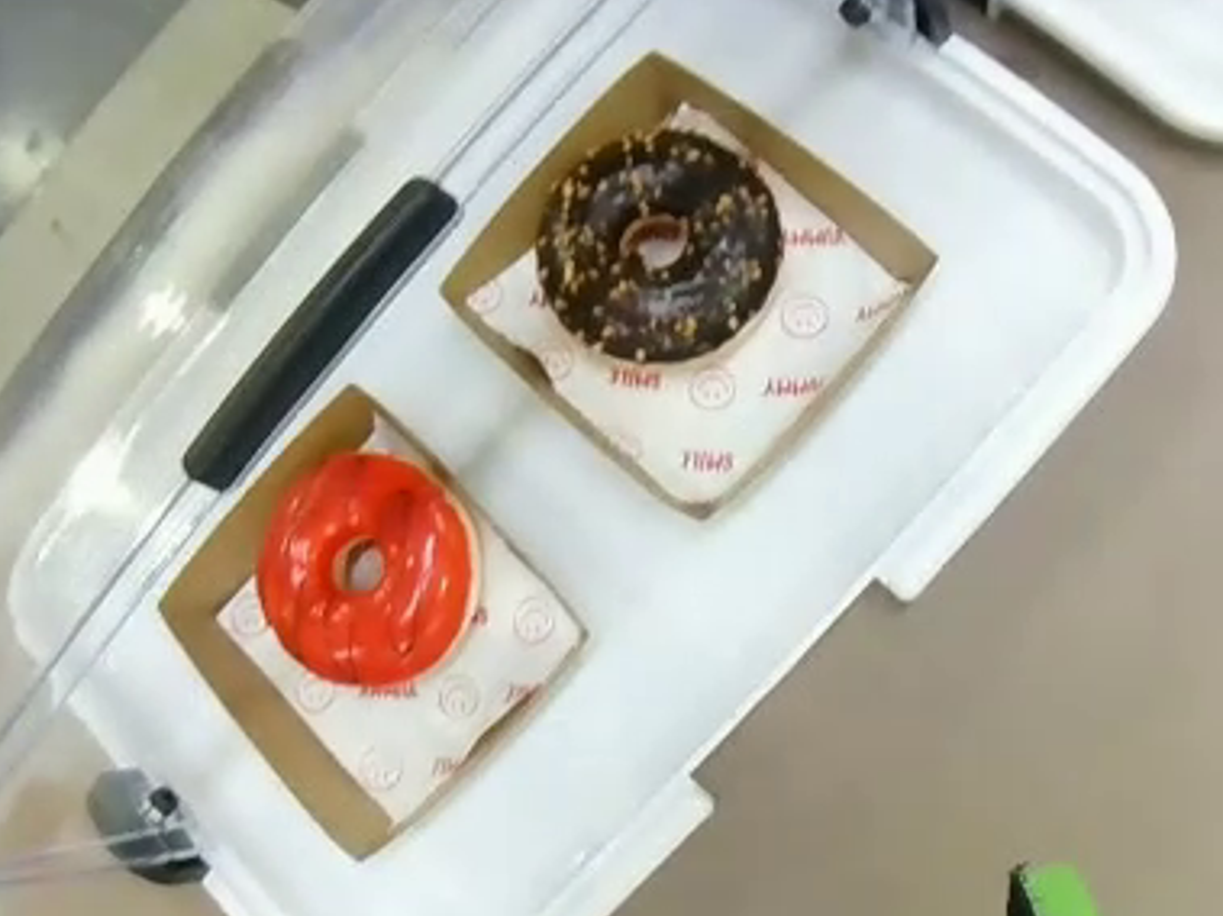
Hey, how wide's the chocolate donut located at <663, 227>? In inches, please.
The breadth of the chocolate donut located at <663, 227> is about 3.6 in.

